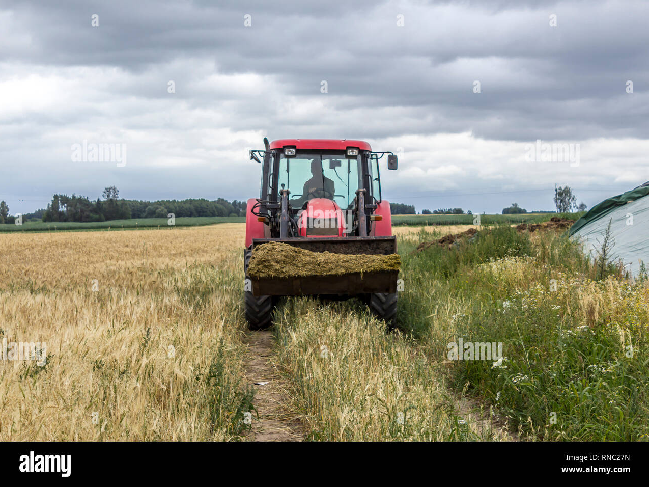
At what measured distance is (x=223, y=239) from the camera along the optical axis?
30565mm

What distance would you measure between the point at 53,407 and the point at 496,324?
166 inches

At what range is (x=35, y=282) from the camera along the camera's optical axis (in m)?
10.7

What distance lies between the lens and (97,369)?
4208 millimetres

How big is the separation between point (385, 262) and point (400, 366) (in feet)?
6.15

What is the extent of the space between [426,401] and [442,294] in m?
4.65

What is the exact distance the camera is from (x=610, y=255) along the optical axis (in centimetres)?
889

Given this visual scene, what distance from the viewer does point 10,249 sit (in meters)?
21.4

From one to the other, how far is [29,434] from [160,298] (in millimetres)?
5155

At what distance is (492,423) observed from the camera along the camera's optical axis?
13.9 feet

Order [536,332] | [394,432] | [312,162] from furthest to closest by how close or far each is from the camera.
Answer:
[312,162] > [536,332] > [394,432]

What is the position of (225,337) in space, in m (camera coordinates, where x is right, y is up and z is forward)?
(-1.21, -1.15, 6.22)

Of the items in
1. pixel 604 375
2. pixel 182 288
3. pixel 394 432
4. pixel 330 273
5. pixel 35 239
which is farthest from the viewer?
pixel 35 239

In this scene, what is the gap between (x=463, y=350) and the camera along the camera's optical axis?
5.35 meters

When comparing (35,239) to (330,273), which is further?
(35,239)

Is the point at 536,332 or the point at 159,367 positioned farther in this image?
the point at 536,332

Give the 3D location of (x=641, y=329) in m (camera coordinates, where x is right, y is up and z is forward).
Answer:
(3.02, -0.82, 4.85)

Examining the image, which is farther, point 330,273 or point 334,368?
point 330,273

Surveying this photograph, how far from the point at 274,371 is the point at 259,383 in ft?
1.41

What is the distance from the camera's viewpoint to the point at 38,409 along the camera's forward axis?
340 centimetres

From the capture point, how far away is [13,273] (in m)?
12.5
